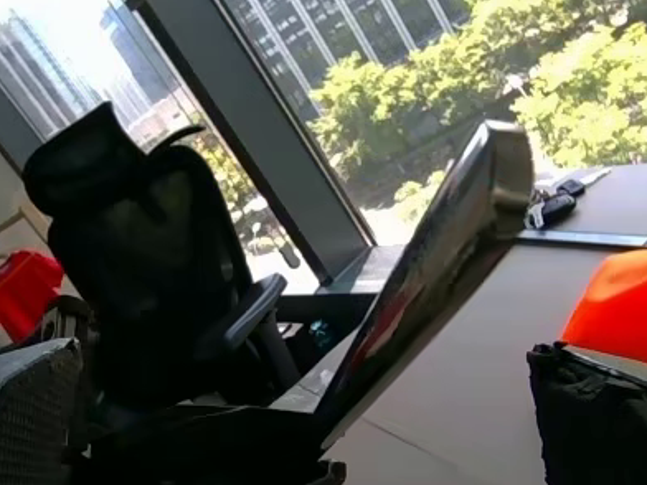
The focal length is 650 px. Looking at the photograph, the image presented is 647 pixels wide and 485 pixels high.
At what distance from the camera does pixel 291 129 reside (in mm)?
1535

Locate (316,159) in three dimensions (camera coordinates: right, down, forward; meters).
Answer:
(-0.017, -0.186, 1.541)

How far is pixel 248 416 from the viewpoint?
0.156 metres

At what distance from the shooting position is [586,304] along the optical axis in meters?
0.478

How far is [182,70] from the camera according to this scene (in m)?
1.449

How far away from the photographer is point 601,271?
1.665ft

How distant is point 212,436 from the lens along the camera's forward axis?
0.156 meters

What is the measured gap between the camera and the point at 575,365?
93 mm

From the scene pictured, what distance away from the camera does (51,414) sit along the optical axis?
87mm

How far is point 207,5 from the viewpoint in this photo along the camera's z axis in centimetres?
144.6

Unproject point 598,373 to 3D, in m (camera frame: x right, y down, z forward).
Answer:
(0.035, 0.017, 0.088)
